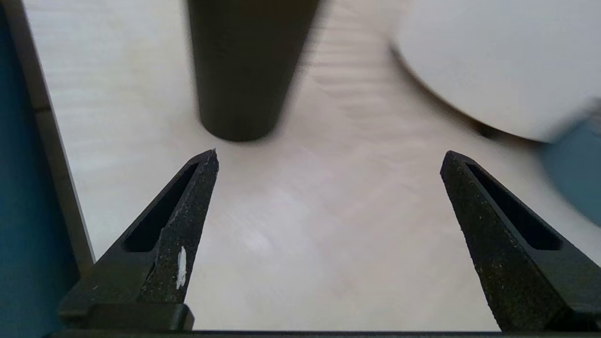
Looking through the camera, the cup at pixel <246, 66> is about 17 centimetres away.
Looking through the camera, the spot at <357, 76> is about 32 centimetres away.
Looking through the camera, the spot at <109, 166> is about 19 centimetres away.
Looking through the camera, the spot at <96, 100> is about 21 centimetres away.
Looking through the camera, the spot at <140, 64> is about 25 centimetres away.
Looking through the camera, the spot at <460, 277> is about 20 centimetres away.
